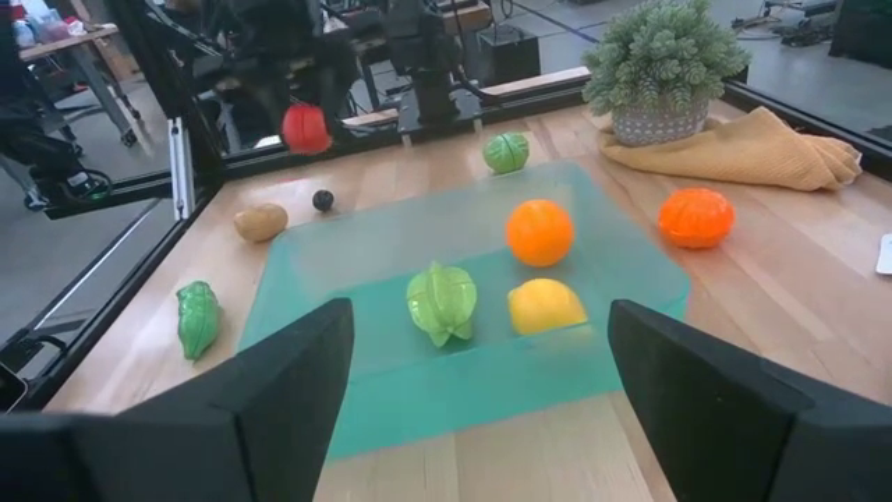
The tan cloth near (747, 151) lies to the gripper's right.
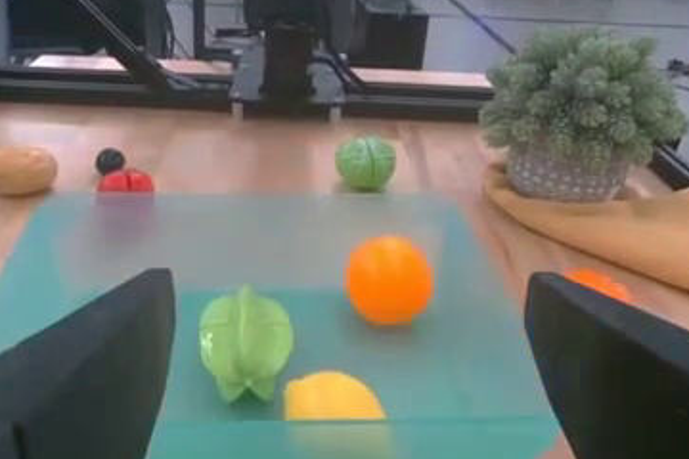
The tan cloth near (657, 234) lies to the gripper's right.
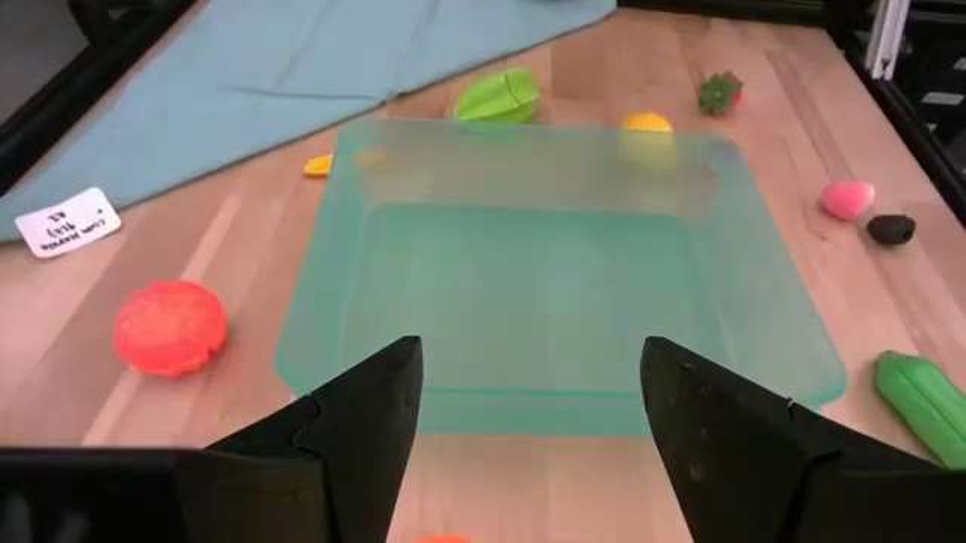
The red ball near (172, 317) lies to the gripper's left.
